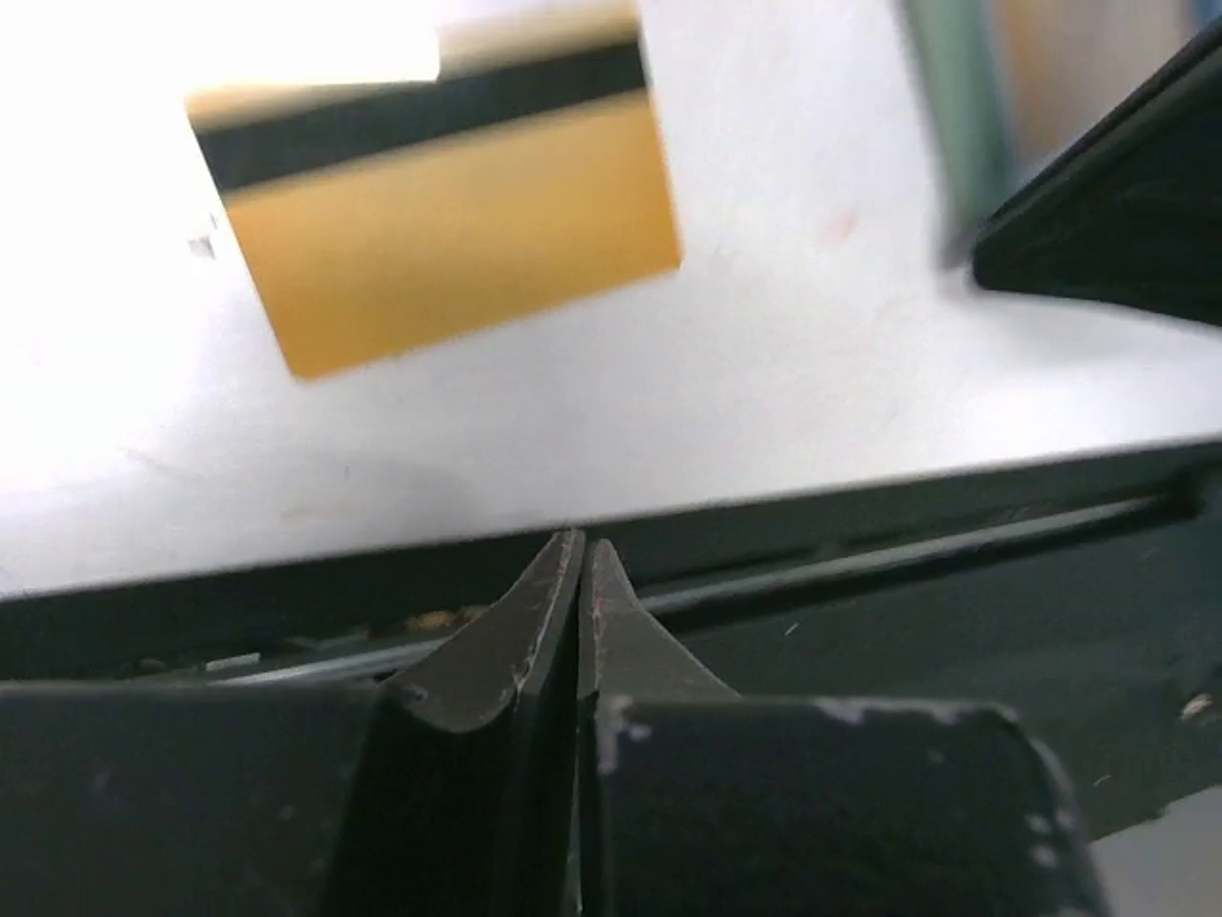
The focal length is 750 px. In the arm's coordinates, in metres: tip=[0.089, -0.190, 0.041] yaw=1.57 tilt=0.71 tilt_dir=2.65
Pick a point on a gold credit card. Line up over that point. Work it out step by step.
Gold credit card: pixel (409, 214)
Going straight down, the gripper lands at: (544, 513)
Gap right in the image ~ -0.026 m
Gap up in the image ~ 0.064 m
Image right, in the arm's axes = (cos(yaw), sin(yaw)) = (cos(1.57), sin(1.57)) = (0.001, 1.000)
Image up, in the arm's axes = (-sin(yaw), cos(yaw)) = (-1.000, 0.001)
Move = gap right * image right + gap up * image up = -0.026 * (0.001, 1.000) + 0.064 * (-1.000, 0.001) = (-0.064, -0.026) m
Goal = tip + move = (0.089, -0.190) + (-0.064, -0.026) = (0.025, -0.216) m
Length of the move = sqrt((-0.064)**2 + (-0.026)**2) = 0.069 m
Lined up already (within 0.02 m)? 0.069 >= 0.02, so no
